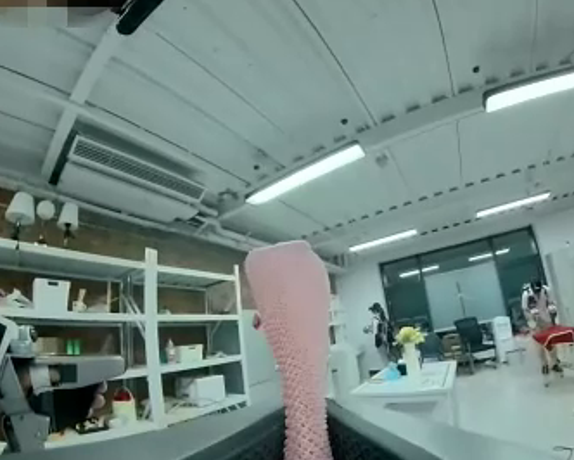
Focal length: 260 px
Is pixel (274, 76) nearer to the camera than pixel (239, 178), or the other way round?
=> pixel (274, 76)
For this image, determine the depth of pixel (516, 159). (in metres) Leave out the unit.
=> 2.64
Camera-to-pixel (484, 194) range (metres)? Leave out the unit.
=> 3.11
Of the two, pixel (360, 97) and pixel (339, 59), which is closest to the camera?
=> pixel (339, 59)
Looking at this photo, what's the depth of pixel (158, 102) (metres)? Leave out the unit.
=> 1.84
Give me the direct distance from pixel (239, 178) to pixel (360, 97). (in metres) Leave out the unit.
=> 1.52
